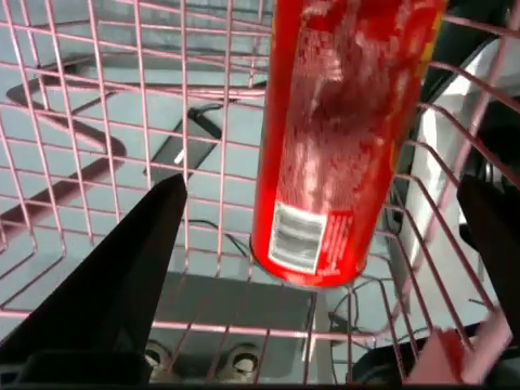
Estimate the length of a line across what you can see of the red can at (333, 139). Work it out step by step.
Actual span ~ 5.7 cm
Edge pixels: (264, 133), (401, 146)
Span in pixels = sqrt((401 - 264)**2 + (146 - 133)**2) = 138 px
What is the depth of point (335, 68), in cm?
11.8
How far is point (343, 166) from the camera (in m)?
0.135
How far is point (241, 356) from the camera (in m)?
1.166
